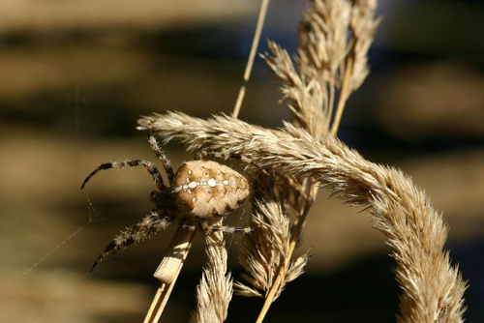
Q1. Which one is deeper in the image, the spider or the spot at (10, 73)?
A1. The spot at (10, 73).

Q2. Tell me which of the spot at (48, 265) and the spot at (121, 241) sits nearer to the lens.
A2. The spot at (121, 241).

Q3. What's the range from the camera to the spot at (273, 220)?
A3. 9.1 centimeters.

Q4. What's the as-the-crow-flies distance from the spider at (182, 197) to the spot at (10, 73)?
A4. 7.5 centimeters.

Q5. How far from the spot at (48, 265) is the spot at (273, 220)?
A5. 7.8 centimeters.

